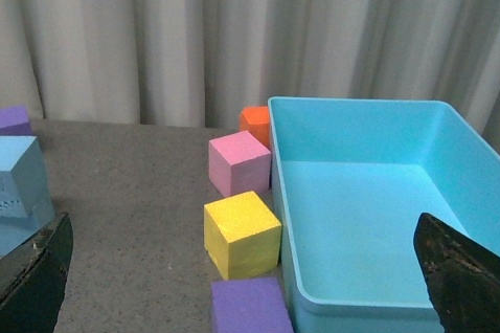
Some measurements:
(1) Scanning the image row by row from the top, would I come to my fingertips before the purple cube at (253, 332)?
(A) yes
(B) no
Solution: (A)
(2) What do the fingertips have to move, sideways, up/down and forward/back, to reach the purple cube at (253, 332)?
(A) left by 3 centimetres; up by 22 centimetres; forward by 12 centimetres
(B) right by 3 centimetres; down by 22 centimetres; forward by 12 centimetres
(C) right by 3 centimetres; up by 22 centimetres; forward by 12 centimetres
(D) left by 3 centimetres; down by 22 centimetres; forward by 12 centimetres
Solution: (B)
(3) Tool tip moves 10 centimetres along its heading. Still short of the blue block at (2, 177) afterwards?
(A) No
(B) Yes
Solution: (B)
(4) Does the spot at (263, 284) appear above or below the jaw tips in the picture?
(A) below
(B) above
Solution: (A)
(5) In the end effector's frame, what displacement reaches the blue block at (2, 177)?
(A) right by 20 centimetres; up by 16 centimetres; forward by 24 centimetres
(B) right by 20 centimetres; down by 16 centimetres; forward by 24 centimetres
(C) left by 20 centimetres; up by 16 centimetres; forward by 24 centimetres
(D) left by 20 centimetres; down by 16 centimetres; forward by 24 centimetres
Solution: (D)
